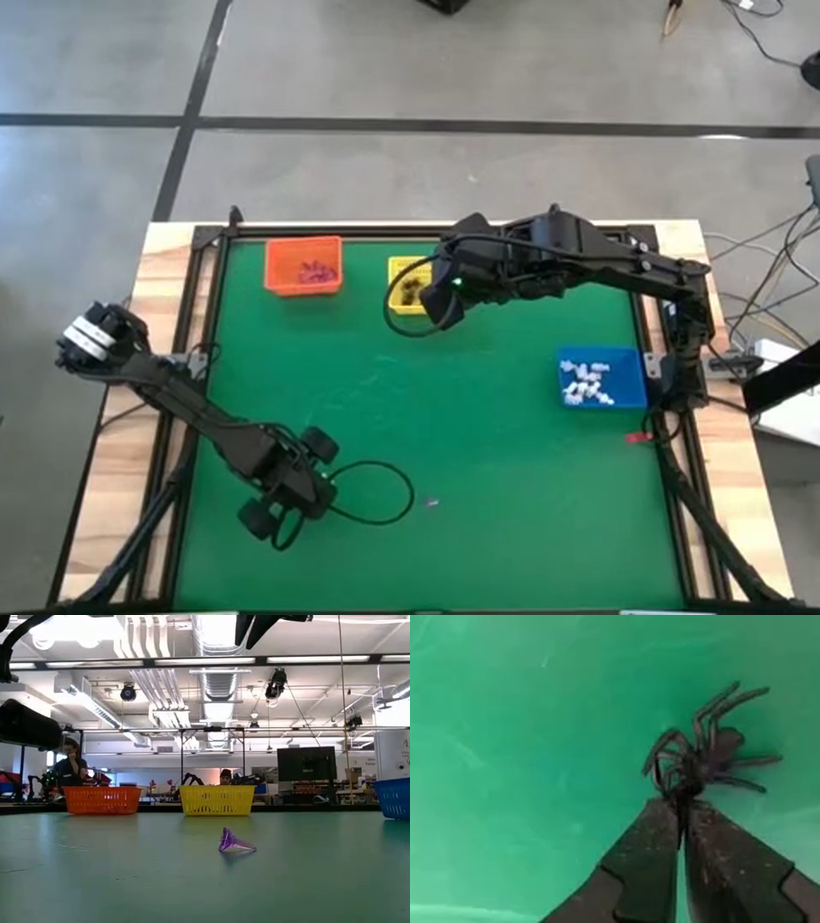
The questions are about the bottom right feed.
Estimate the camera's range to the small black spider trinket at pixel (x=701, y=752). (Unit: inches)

Estimated at 4.4 in.

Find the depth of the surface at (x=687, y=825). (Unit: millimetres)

98 mm.

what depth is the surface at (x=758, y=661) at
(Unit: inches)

The camera is 4.2 in from the surface at (x=758, y=661).

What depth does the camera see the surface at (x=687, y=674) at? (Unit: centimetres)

Approximately 10.7 cm.

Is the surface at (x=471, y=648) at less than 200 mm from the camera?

Yes

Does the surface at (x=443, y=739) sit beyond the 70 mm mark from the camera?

Yes

